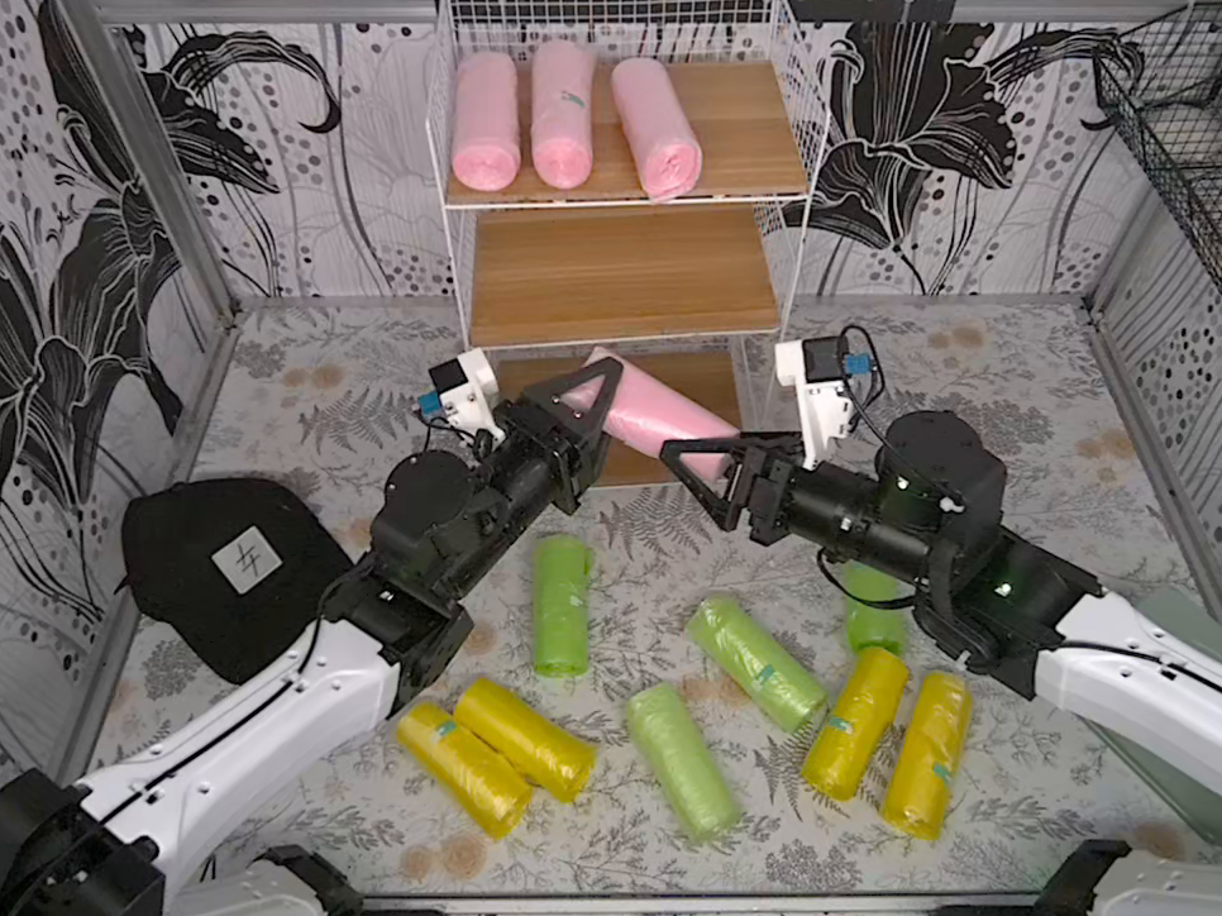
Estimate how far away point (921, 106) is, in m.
1.066
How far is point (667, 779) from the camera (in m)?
0.820
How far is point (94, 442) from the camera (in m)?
0.986
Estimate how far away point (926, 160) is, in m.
1.113
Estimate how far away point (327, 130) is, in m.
1.078
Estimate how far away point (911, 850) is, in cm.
80.8
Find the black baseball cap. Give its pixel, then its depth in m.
(206, 557), 0.915 m
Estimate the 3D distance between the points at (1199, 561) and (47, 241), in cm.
125.5
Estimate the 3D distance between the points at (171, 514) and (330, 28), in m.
0.534
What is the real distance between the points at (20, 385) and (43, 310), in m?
0.080
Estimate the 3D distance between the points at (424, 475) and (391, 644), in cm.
10.7
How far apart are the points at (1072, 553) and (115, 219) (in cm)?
110.8
